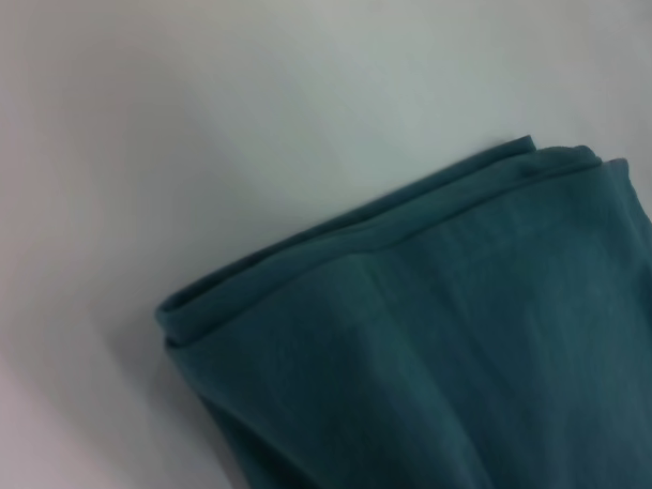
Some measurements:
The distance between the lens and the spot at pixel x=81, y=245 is 19 cm.
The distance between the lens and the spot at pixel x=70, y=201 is 19 cm.
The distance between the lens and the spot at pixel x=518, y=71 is 37 cm.
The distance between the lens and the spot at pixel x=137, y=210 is 20 cm.
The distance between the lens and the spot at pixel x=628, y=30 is 48 cm.
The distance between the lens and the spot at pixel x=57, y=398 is 17 cm.
